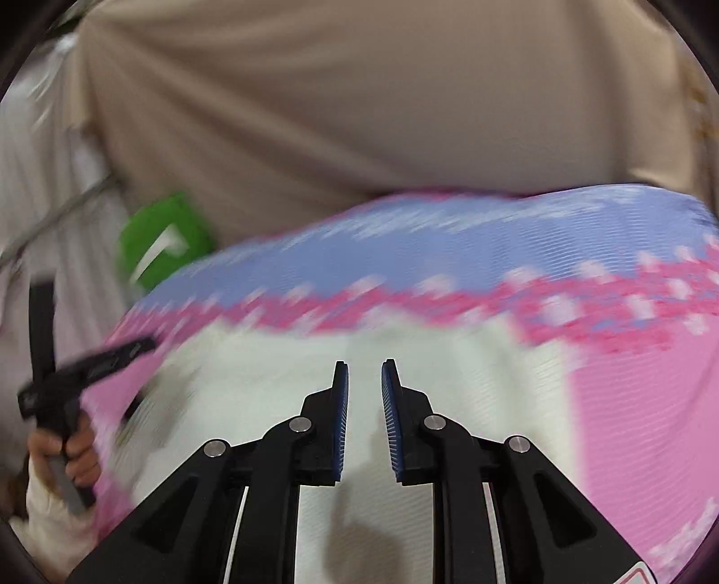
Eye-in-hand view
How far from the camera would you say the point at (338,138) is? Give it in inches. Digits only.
16.8
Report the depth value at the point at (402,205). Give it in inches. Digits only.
17.9
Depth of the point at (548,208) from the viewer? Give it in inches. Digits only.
12.3
